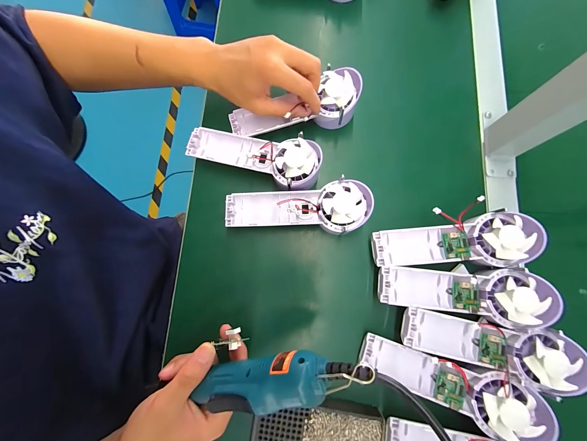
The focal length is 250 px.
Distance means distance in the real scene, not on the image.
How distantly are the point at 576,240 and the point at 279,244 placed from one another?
767 millimetres

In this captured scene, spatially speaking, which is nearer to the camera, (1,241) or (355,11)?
(1,241)

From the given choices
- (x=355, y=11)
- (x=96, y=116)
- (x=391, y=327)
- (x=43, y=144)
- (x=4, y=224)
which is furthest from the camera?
(x=96, y=116)

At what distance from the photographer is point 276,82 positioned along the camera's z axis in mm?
271

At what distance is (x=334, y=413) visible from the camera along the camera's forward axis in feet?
0.888

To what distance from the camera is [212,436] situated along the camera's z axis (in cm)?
22.9

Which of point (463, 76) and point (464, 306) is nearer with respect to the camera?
point (464, 306)

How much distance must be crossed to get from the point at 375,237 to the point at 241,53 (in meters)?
0.258

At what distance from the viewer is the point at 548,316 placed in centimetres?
25.2

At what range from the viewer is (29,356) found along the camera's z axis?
22.2 cm

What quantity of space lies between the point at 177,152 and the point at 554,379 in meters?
1.274

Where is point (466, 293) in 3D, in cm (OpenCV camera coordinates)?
(19.3, 8.2, 27.7)

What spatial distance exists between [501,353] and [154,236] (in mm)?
451

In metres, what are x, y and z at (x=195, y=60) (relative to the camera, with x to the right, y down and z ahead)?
(-0.111, -0.181, 0.281)

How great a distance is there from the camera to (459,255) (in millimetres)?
287

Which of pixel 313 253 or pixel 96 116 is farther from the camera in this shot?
pixel 96 116

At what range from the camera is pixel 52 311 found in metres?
0.249

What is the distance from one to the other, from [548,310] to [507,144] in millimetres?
199

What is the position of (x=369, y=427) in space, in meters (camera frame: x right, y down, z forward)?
(0.080, 0.218, 0.262)

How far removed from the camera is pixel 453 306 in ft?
0.906

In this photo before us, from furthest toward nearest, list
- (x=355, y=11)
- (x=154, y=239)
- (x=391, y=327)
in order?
(x=355, y=11)
(x=154, y=239)
(x=391, y=327)

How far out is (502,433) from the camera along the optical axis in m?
0.234

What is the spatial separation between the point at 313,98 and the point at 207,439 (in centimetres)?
36.9
